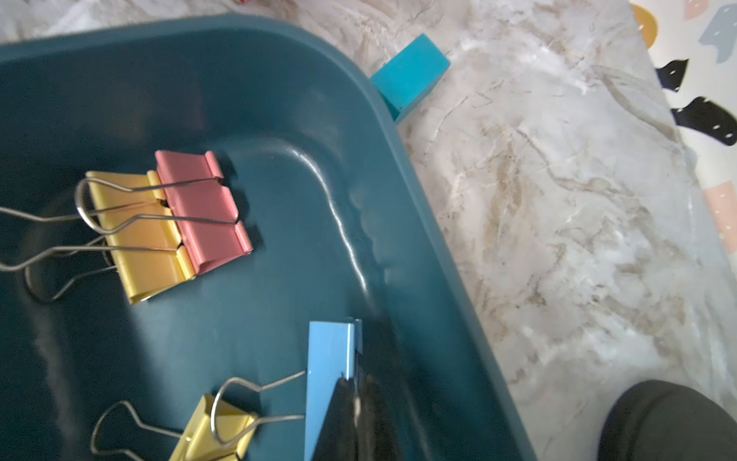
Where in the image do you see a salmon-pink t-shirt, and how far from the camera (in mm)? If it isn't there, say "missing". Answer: missing
depth from camera for the spot at (442, 177)
Answer in mm. No need to be exact. Use a full sentence. Answer: As far as I can tell, the spot at (442, 177) is 185 mm from the camera.
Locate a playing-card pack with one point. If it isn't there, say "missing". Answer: missing
